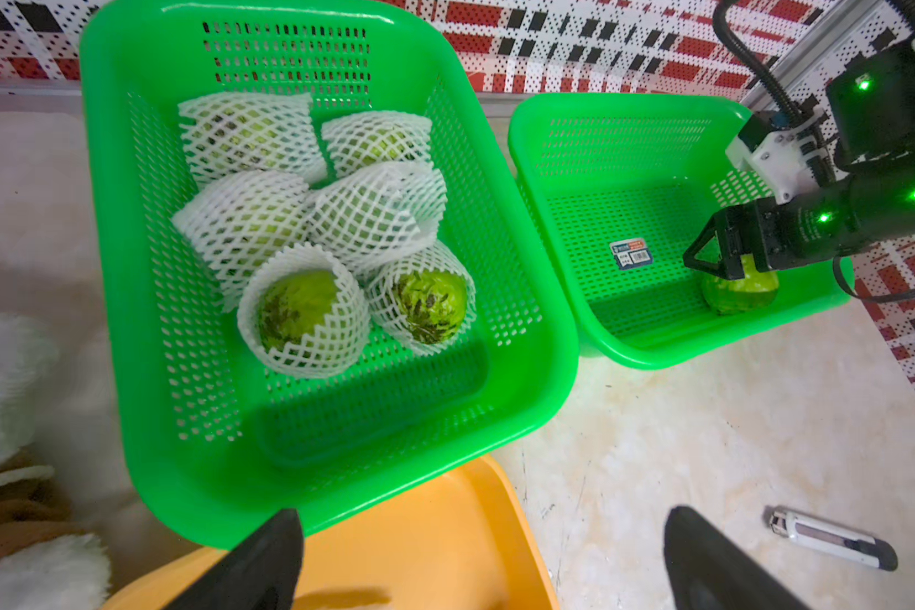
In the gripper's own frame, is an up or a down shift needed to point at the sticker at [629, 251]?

down

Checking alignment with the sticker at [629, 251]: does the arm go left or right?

right

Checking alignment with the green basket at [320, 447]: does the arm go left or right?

left

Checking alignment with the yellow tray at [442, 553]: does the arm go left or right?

left

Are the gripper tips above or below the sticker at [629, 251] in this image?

below

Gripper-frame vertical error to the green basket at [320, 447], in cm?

down: 12 cm

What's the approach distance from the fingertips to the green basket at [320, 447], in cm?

~15 cm

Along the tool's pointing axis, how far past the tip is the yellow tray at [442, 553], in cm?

~12 cm

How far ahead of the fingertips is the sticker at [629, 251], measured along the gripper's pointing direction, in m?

~0.37 m

